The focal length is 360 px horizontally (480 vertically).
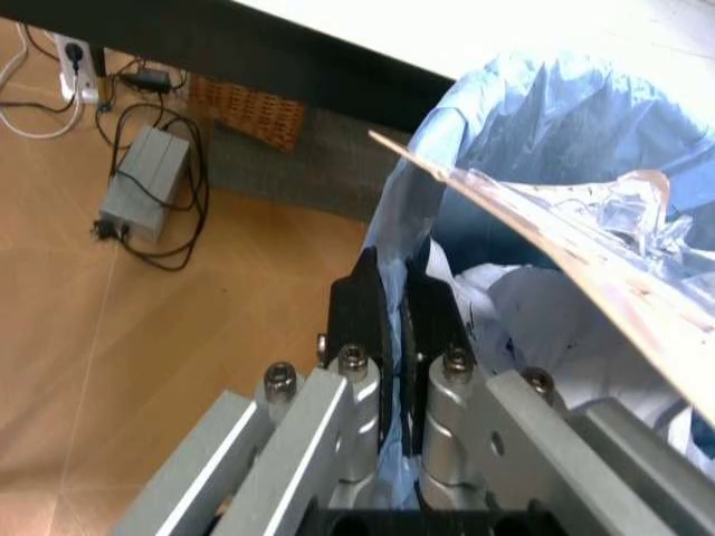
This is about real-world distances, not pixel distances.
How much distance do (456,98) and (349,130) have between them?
1117 millimetres

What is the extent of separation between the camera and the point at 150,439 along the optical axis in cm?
74.3

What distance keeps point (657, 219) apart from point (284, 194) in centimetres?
100.2

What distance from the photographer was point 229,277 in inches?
37.64

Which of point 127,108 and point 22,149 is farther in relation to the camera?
point 127,108

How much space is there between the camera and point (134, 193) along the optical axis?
914mm

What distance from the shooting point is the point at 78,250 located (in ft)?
2.797

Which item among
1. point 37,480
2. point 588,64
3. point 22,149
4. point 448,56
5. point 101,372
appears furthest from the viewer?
point 22,149

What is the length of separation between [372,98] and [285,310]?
0.813 metres

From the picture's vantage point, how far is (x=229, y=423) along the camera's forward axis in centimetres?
7.6

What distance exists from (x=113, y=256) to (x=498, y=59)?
97.7 cm

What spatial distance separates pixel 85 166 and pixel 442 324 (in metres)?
1.142

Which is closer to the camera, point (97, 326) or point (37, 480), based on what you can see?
point (37, 480)

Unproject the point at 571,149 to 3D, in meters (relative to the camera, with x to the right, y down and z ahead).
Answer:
(0.106, -0.044, 0.174)

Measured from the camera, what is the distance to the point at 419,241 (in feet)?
0.436

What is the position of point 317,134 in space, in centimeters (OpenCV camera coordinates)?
(-11.1, -32.3, 114.3)

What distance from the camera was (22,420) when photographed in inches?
26.98

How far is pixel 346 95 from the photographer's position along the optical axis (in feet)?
0.639

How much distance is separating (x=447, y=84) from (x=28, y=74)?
1308mm

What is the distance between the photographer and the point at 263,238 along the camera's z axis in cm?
104.4

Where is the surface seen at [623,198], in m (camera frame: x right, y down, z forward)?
(0.136, -0.027, 0.178)

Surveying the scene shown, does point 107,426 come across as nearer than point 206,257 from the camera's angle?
Yes

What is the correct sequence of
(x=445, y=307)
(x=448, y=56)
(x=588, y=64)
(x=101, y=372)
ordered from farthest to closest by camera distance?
(x=101, y=372) > (x=448, y=56) > (x=588, y=64) > (x=445, y=307)
